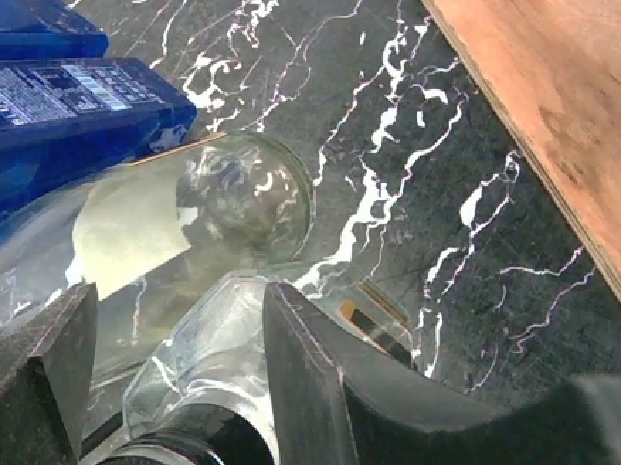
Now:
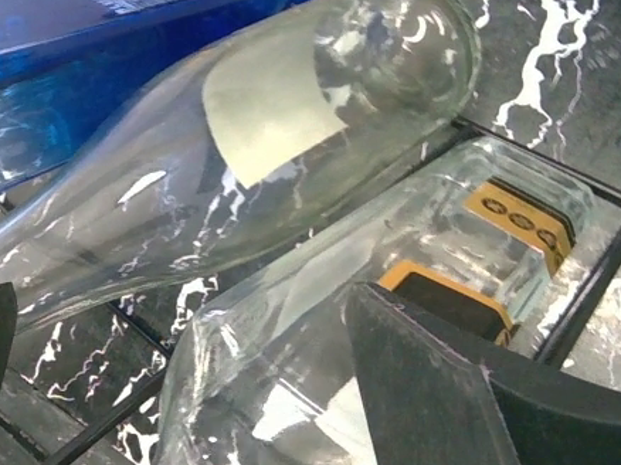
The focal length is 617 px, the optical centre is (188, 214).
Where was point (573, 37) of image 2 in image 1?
[382, 213]
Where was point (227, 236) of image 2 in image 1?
hidden
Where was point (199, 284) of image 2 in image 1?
hidden
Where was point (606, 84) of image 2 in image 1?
[399, 258]
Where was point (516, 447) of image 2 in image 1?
on the gripper
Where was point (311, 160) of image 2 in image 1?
[170, 302]
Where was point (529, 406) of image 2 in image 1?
on the gripper
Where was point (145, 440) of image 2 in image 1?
out of view
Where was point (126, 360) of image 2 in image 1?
out of view
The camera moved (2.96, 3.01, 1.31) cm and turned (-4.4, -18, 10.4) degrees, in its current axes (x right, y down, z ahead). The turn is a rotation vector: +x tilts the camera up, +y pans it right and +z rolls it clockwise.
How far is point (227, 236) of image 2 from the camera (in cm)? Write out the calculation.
Match in image 1: hidden, so can't triangulate
Estimated depth ≈ 22.4 cm
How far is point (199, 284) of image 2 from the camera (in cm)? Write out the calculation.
Match in image 1: hidden, so can't triangulate
Estimated depth ≈ 36.5 cm
